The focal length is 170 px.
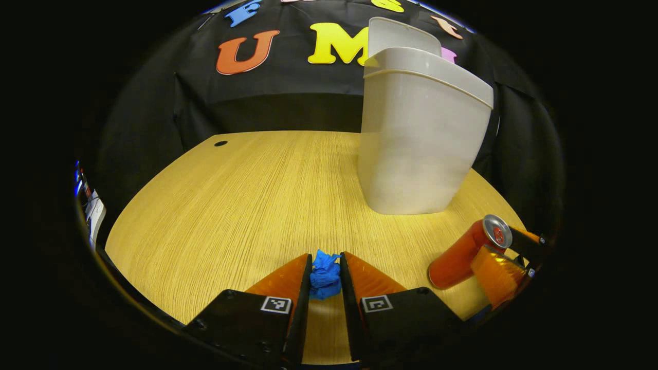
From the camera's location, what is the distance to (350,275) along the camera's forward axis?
0.105 meters

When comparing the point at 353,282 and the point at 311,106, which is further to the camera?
the point at 311,106

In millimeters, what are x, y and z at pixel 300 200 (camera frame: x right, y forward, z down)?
(-45, 279, 22)

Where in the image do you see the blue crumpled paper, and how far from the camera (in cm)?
[325,277], 11.4 cm

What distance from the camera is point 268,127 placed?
0.597 metres

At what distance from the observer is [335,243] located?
0.210 m

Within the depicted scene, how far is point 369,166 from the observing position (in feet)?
0.817

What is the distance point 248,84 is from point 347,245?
70.1 cm

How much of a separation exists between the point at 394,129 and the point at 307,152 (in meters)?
0.317

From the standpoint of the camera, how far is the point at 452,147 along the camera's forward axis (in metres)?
0.162

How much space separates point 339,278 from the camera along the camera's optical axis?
11.6 cm

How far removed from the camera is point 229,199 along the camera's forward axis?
0.880 ft

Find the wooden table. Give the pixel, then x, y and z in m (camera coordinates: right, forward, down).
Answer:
(231,205), at (-0.169, 0.255, 0.032)

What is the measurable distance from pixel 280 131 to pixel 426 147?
0.586 meters

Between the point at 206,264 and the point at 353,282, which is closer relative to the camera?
the point at 353,282

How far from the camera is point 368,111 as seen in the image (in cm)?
22.8

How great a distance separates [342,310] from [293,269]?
0.292 ft

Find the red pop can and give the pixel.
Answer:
(460, 257)

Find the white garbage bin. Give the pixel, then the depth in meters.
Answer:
(421,148), 0.170 meters

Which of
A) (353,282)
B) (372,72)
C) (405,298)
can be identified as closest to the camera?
(405,298)

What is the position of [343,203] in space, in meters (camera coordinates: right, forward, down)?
(0.028, 0.279, 0.027)
